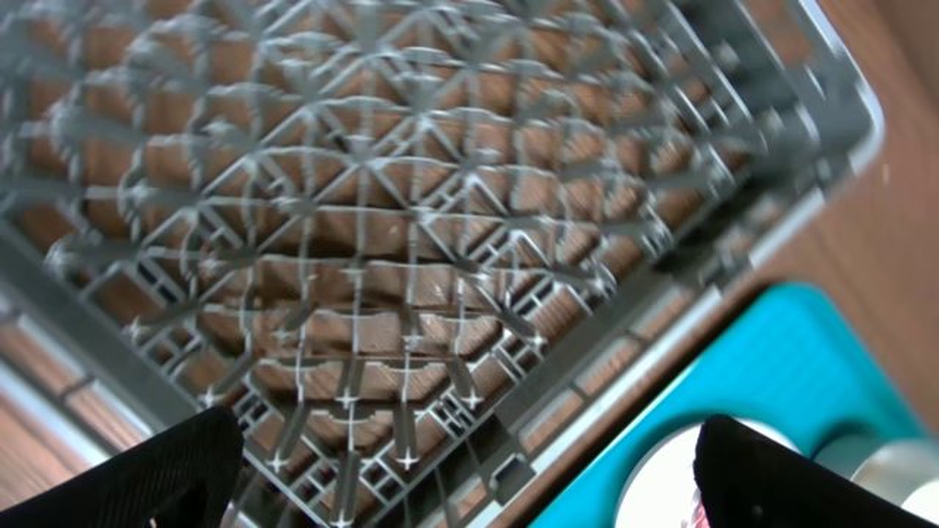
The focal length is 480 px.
Query: If I'm looking through this camera, how far away is the grey dish rack seen at (363, 178)? Report lengths in cm.
Result: about 33.7 centimetres
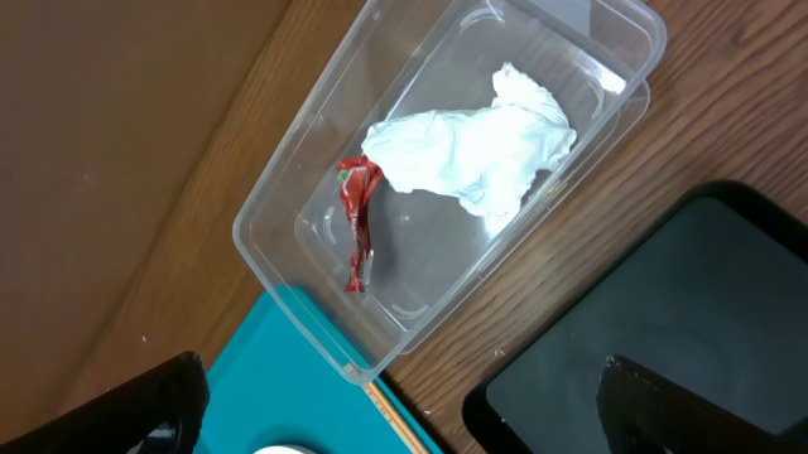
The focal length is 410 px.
Query: If I'm looking through this camera, how far away is the white tissue seen at (470, 155)? Report lengths in cm.
Result: about 33.6 centimetres
